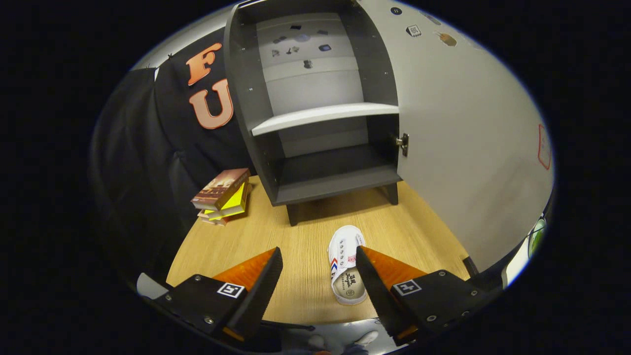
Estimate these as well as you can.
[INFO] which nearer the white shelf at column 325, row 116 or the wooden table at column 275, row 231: white shelf
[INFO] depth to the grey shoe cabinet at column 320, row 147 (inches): 26.8
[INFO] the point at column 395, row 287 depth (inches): 2.6
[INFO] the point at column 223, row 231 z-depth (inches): 19.8
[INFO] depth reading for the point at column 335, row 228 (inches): 18.1
